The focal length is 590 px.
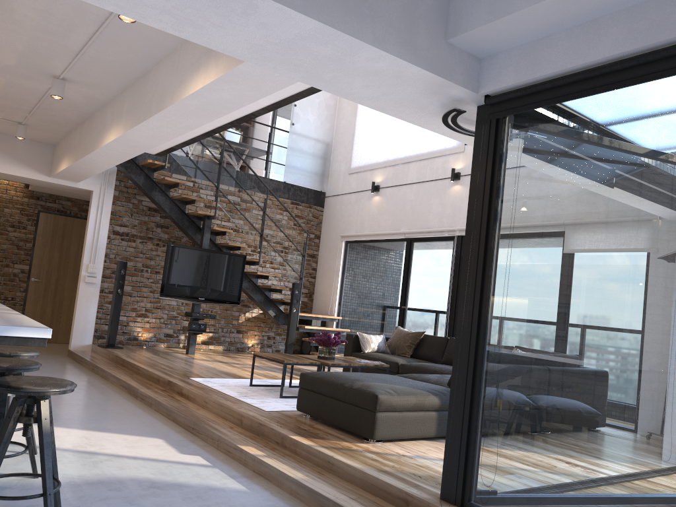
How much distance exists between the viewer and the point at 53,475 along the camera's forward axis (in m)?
2.75

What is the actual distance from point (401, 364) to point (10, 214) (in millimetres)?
6691

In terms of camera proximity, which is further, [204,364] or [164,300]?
[164,300]

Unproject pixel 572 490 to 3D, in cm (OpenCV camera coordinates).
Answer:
(98, 96, 245)

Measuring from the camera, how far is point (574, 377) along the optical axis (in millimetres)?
2513

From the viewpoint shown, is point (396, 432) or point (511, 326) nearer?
point (511, 326)

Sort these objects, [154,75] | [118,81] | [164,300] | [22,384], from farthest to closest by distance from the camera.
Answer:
[164,300] > [118,81] > [154,75] > [22,384]

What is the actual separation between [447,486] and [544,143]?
1.75 meters

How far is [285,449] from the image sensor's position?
13.1 ft

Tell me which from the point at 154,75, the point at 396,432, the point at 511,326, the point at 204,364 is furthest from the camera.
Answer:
the point at 204,364

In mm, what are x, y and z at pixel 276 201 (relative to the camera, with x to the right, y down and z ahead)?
(-1061, -1057, 10061)

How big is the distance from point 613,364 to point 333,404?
240 cm

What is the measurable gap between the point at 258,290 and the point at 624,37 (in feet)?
24.7

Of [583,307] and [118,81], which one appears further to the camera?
[118,81]

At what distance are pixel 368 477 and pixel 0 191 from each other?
8.34m

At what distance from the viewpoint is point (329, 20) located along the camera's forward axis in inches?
95.0

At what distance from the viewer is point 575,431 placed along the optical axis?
8.12ft

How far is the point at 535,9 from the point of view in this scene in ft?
8.05

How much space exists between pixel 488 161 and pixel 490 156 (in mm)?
28

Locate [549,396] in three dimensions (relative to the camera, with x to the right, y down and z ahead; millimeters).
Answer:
(938, 594, 2595)

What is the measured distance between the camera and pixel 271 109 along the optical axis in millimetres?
5460

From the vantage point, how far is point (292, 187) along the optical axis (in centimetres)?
1024

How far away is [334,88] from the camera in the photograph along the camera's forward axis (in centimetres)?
310
